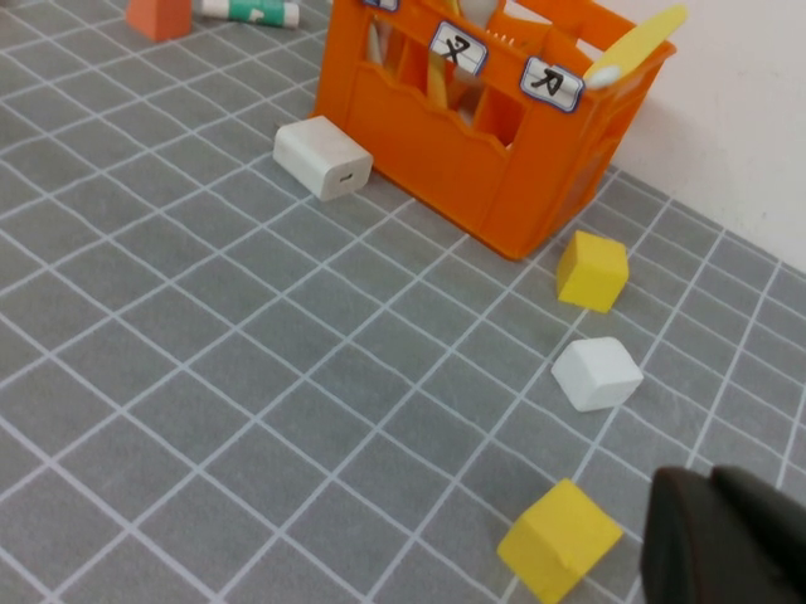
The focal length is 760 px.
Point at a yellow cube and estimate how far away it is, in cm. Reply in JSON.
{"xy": [557, 542], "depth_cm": 33.0}
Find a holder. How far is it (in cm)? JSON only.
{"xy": [493, 140], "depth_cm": 49.1}
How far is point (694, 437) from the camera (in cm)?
44.7
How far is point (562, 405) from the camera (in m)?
0.44
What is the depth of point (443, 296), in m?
0.48
